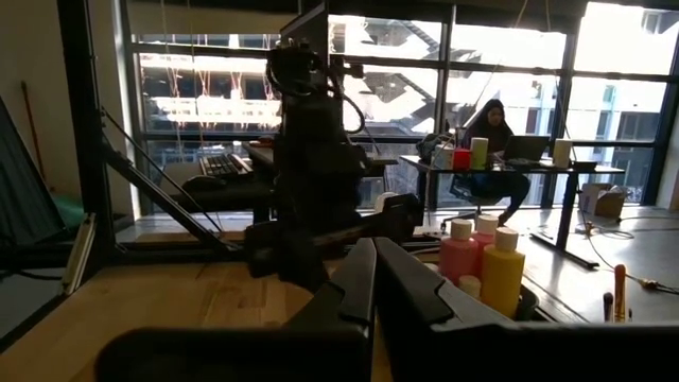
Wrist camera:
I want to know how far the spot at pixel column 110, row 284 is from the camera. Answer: About 23.3 inches
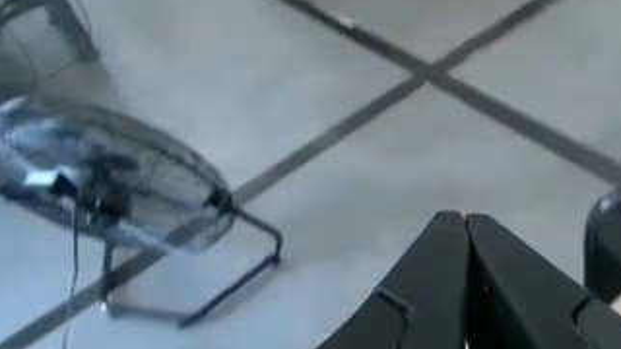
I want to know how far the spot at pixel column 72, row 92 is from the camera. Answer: About 100.3 inches
